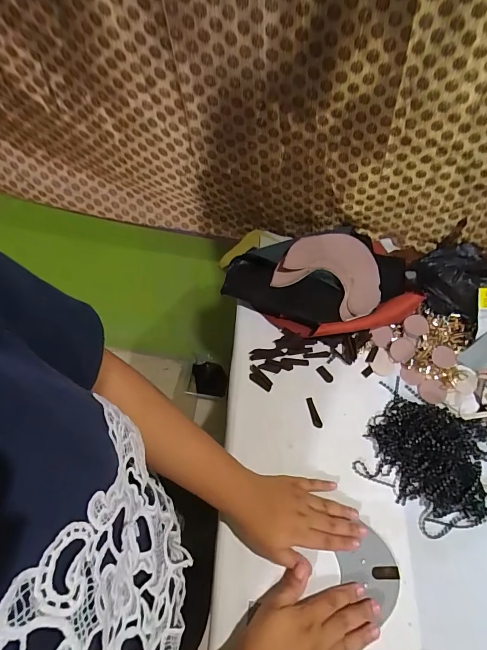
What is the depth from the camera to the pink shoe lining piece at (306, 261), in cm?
59.2
